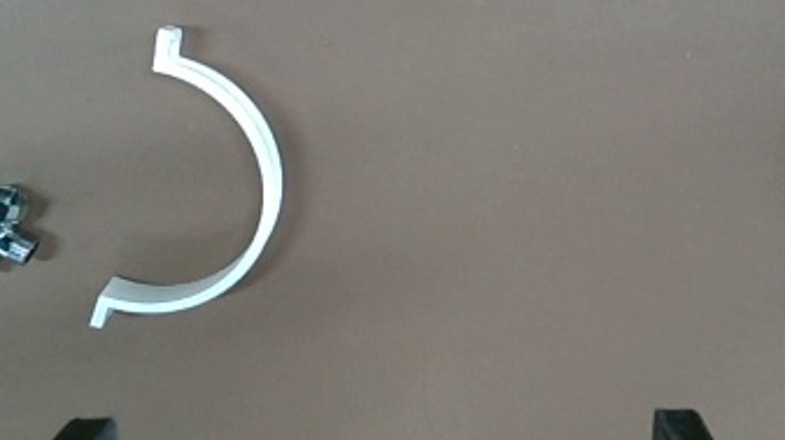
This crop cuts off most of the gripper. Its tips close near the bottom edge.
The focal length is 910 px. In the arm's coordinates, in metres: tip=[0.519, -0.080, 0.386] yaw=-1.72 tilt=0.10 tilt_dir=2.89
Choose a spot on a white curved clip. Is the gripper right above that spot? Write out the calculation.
White curved clip: pixel (126, 294)
Spot straight below the gripper: (437, 74)
Gap right in the picture ≈ -0.197 m
Gap up in the picture ≈ -0.134 m
Picture right, in the arm's axes = (cos(yaw), sin(yaw)) = (cos(-1.72), sin(-1.72)) = (-0.149, -0.989)
Picture up, in the arm's axes = (-sin(yaw), cos(yaw)) = (0.989, -0.149)
Move = gap right * picture right + gap up * picture up = -0.197 * (-0.149, -0.989) + (-0.134) * (0.989, -0.149) = (-0.103, 0.215) m
New position = tip + move = (0.519, -0.080) + (-0.103, 0.215) = (0.416, 0.135) m
Distance to move = sqrt((-0.103)^2 + 0.215^2) = 0.238 m
Lined up (within 0.02 m)? 0.238 >= 0.02, so no
